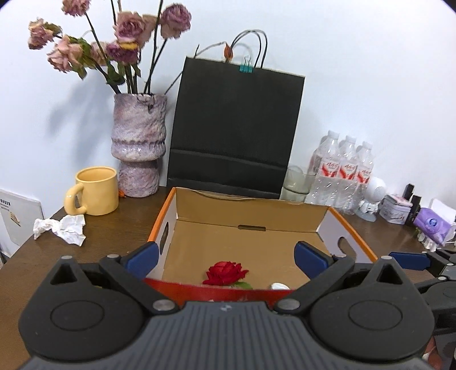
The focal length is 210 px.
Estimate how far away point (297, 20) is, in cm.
40.6
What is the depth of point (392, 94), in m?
0.472
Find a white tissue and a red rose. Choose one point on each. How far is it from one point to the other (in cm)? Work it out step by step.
White tissue: at (68, 229), depth ≈ 29.6 cm
Red rose: at (224, 273), depth ≈ 24.6 cm
Difference across the image ≈ 27.7 cm
Depth difference = 29.6 − 24.6 = 5.0 cm
Straight-line distance = √(difference across the image² + depth difference²) = √(27.7² + 5.0²) = 28.1 cm
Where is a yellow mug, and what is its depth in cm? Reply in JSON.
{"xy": [95, 188], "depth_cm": 35.6}
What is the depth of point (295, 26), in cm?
41.5
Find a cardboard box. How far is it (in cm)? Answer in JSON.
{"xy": [200, 229], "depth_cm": 40.4}
